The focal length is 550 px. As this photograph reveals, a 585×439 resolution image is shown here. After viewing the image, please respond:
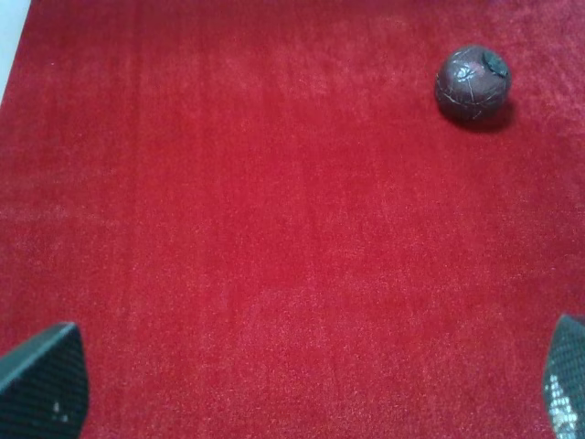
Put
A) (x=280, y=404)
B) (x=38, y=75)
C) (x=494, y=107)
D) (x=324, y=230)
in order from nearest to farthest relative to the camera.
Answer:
(x=280, y=404) → (x=324, y=230) → (x=494, y=107) → (x=38, y=75)

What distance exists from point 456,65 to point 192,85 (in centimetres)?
22.8

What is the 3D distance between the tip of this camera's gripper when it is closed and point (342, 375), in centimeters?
24.9

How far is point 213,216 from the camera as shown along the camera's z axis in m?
0.43

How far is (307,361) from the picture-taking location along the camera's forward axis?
36.6 cm

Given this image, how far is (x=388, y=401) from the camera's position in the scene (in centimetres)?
35.3

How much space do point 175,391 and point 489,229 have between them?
0.833 ft

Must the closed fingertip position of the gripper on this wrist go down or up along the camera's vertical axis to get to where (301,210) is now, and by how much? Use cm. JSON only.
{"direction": "up", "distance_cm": 3.9}

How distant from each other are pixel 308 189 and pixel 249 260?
77 millimetres

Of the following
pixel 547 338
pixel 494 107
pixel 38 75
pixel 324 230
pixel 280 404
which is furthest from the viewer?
pixel 38 75

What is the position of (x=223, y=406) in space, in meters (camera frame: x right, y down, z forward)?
(-0.046, 0.116, 0.351)

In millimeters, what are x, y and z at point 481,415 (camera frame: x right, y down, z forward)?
(114, 120, 348)

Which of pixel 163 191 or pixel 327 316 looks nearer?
pixel 327 316

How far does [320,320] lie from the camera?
381 millimetres

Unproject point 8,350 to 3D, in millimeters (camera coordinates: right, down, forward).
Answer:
(-191, 85, 371)

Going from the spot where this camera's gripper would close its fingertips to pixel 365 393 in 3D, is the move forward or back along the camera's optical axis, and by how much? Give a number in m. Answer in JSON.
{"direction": "forward", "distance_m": 0.232}

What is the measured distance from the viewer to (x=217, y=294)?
392mm

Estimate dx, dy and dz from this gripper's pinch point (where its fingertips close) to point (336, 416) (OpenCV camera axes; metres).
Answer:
(0.021, 0.091, 0.224)

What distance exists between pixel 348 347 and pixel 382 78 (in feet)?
0.84

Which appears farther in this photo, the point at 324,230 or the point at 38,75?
the point at 38,75

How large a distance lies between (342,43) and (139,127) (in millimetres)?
205

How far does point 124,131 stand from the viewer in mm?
471

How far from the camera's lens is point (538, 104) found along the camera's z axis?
0.49 meters

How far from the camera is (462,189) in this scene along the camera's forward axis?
0.44 m

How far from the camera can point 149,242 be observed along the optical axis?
0.41m

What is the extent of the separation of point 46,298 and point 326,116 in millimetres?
263
